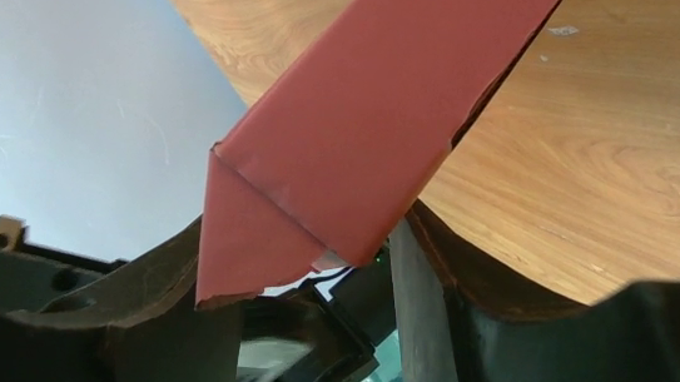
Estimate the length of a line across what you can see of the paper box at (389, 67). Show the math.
Actual span ≈ 2.9 cm
Edge pixels: (337, 19), (460, 132)
Apparent span = √((460 - 337)² + (132 - 19)²) = 167 px
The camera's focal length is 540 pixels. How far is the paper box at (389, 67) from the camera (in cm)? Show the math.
Depth = focal length × actual span / apparent span = 540 × 2.9 / 167 = 9.4 cm
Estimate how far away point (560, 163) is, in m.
0.17
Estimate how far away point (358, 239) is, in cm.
9.0
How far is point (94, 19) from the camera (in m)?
0.60
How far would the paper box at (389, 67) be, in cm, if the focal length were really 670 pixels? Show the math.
Depth = focal length × actual span / apparent span = 670 × 2.9 / 167 = 11.6 cm
